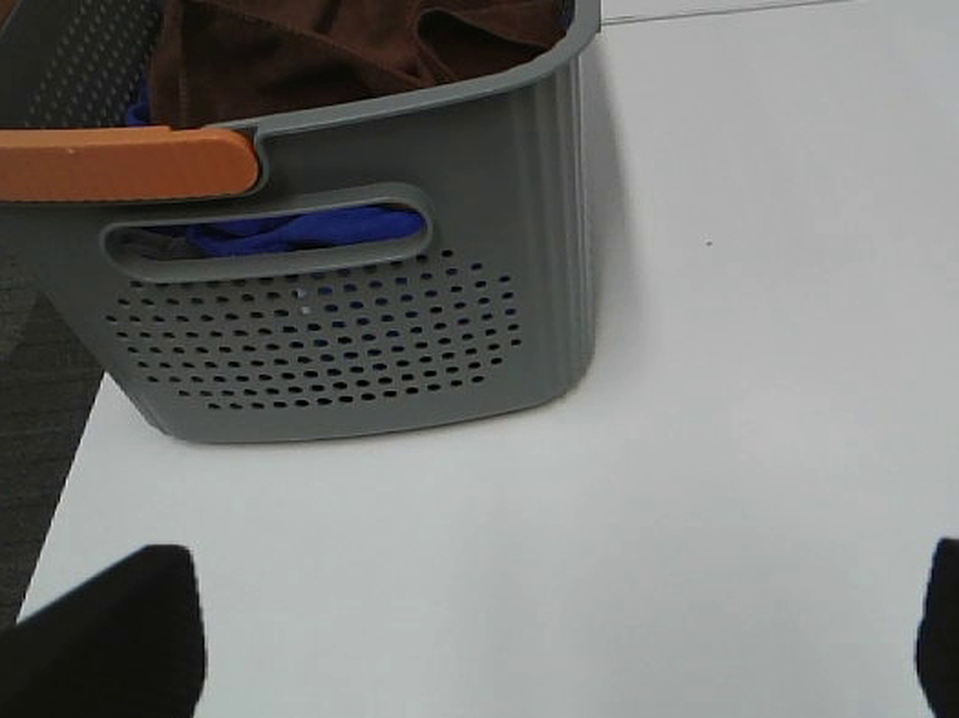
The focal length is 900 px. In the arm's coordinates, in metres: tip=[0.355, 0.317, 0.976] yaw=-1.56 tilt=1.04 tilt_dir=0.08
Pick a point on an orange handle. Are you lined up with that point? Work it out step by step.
Orange handle: pixel (117, 158)
Where the gripper would land if lowered straight down: below the image
Offset right in the image: about -0.151 m
Offset up in the image: about 0.187 m
Image right, in the arm's axes = (cos(yaw), sin(yaw)) = (cos(-1.56), sin(-1.56)) = (0.011, -1.000)
Image up, in the arm's axes = (-sin(yaw), cos(yaw)) = (1.000, 0.011)
Move = offset right * image right + offset up * image up = -0.151 * (0.011, -1.000) + 0.187 * (1.000, 0.011) = (0.185, 0.153) m
Goal = tip + move = (0.355, 0.317) + (0.185, 0.153) = (0.540, 0.470) m
Length of the move = sqrt(0.185^2 + 0.153^2) = 0.240 m
Lined up (within 0.02 m)? 0.240 >= 0.02, so no
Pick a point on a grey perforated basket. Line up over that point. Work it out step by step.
Grey perforated basket: pixel (346, 335)
Where the gripper would land if lowered straight down: below the image
Offset right in the image: about -0.107 m
Offset up in the image: about 0.197 m
Image right, in the arm's axes = (cos(yaw), sin(yaw)) = (cos(-1.56), sin(-1.56)) = (0.011, -1.000)
Image up, in the arm's axes = (-sin(yaw), cos(yaw)) = (1.000, 0.011)
Move = offset right * image right + offset up * image up = -0.107 * (0.011, -1.000) + 0.197 * (1.000, 0.011) = (0.196, 0.109) m
Goal = tip + move = (0.355, 0.317) + (0.196, 0.109) = (0.551, 0.426) m
Length of the move = sqrt(0.196^2 + 0.109^2) = 0.224 m
Lined up already (within 0.02 m)? 0.224 >= 0.02, so no
